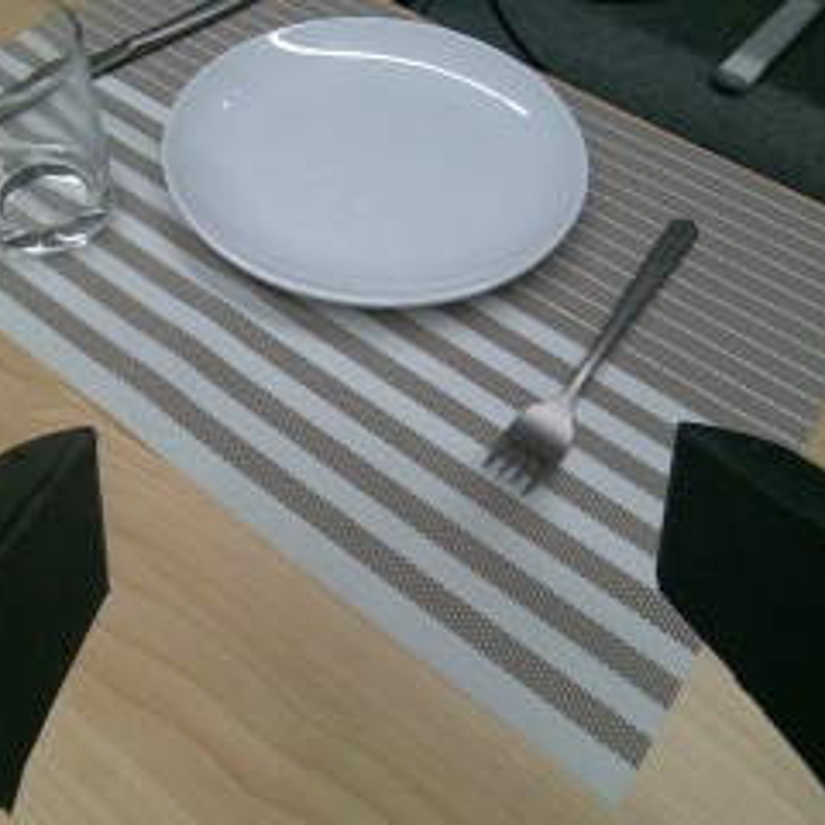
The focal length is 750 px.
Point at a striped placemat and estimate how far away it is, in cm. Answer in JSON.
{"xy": [328, 410], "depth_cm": 29.9}
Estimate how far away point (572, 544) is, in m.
0.27
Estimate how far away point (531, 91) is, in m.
0.38
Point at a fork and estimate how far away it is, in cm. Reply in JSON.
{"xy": [534, 441], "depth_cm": 28.9}
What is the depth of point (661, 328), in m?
0.33
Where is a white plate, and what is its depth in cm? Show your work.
Location: (376, 152)
Edge pixels: (163, 161), (586, 161)
Size in pixels = 586 − 163 = 423 px
Physical size ≈ 19.9 cm
Depth = focal length × physical size ÷ size in pixels = 750 × 19.9 ÷ 423 = 35.3 cm
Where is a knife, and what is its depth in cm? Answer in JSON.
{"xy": [149, 46], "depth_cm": 41.4}
